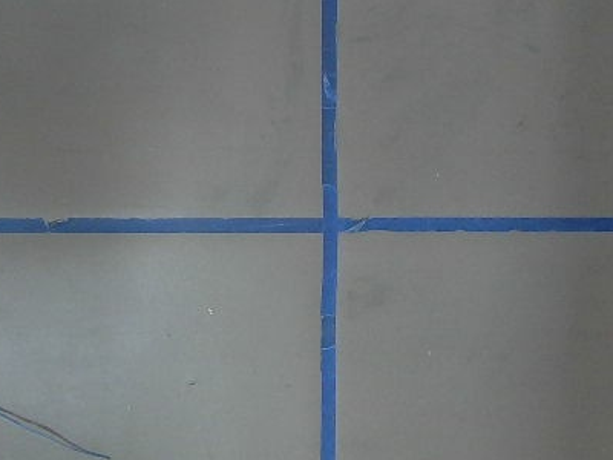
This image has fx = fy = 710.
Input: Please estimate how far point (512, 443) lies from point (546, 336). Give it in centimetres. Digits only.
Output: 7.9
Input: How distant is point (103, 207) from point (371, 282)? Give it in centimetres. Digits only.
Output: 18.6
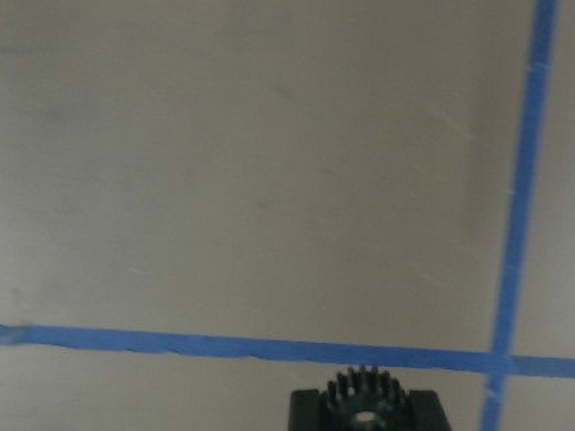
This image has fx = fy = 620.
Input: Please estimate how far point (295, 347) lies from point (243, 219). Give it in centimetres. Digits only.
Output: 6.4
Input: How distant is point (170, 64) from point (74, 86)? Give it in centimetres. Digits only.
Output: 4.0
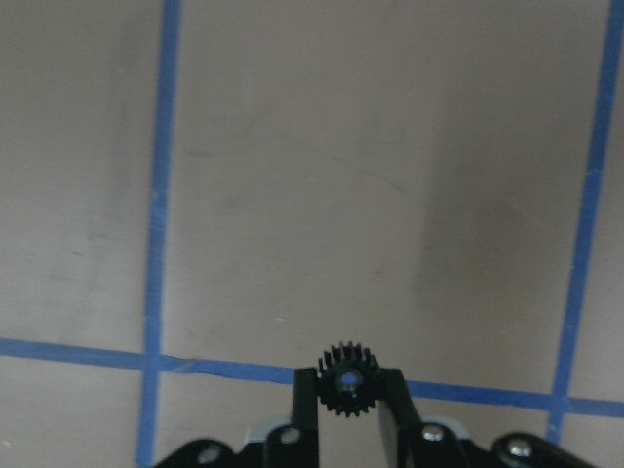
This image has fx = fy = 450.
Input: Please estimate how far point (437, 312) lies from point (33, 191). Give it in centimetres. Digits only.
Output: 23.8
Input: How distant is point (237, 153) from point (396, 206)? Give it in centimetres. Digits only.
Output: 9.4
